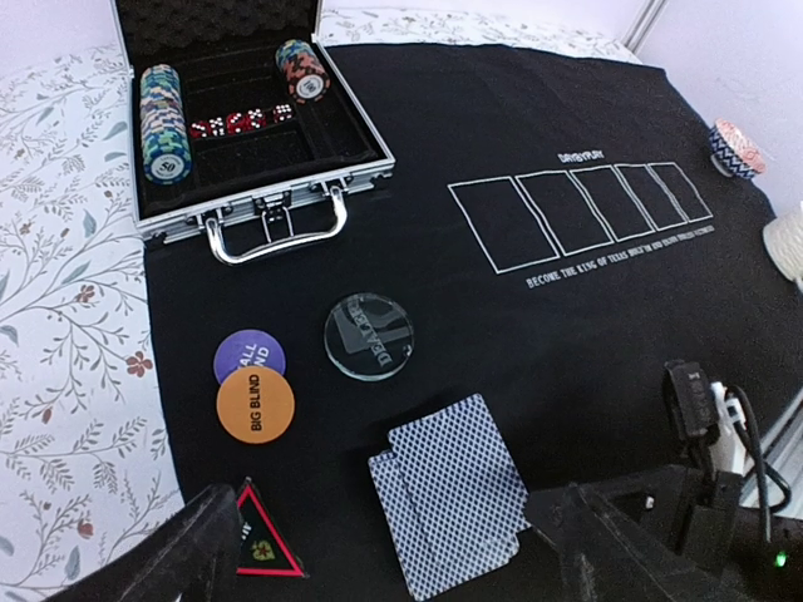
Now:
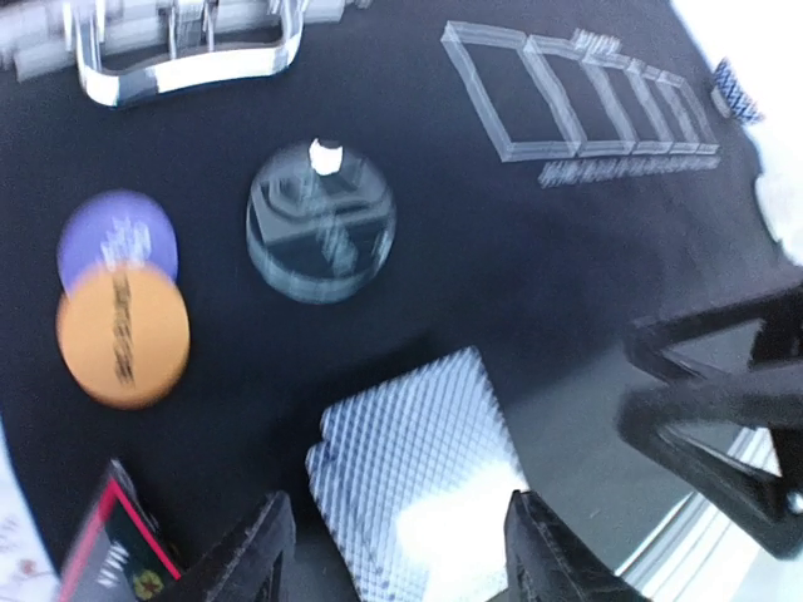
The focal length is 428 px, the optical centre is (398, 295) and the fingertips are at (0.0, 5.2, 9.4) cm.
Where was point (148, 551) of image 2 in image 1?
[265, 528]
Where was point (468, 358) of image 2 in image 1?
[475, 401]
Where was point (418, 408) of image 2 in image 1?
[448, 428]
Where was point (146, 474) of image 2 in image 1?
[269, 482]
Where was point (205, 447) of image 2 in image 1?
[305, 465]
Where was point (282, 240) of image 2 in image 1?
[347, 351]
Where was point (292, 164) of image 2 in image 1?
[349, 307]
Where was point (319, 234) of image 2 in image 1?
[368, 347]
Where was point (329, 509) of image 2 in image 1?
[389, 490]
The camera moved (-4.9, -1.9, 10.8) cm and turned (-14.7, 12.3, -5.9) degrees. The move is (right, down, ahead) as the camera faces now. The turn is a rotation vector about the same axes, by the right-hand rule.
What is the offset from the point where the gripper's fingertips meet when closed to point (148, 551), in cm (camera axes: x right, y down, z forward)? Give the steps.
Match in image 1: (265, 528)
Lens distortion: too large to triangulate
Depth by eye ≈ 10.9 cm
Right of the camera ≈ -8.4 cm
Down from the camera ≈ 8.6 cm
Offset = (right, down, depth) - fingertips = (-8.4, 8.6, 10.9) - (0.0, 5.2, 9.4) = (-8.4, 3.4, 1.5) cm
If I closed now, would that point be between the fingertips? no
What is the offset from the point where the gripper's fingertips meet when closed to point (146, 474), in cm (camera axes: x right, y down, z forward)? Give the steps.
Match in image 1: (269, 482)
Lens distortion: large, but it mostly cancels out here
Corrected for the turn = (269, 482) rotated by (14.7, -12.3, 5.9) degrees = (160, 354)
Shift in y = 354 - 474 = -120 px
Pixels from centre = 354 - 295 = 59 px
Depth = (focal length * move down - pixels from centre * move ahead) / shift = (428 * (-1.9) - 59 * 10.8) / (-120) = (-813.2 - 637.2) / (-120) = -1450.4 / (-120) = 12.1 cm
Right of the camera ≈ -8.7 cm
Down from the camera ≈ 6.2 cm
Offset = (right, down, depth) - fingertips = (-8.7, 6.2, 12.1) - (0.0, 5.2, 9.4) = (-8.7, 1.0, 2.7) cm
If I closed now, would that point be between the fingertips? no
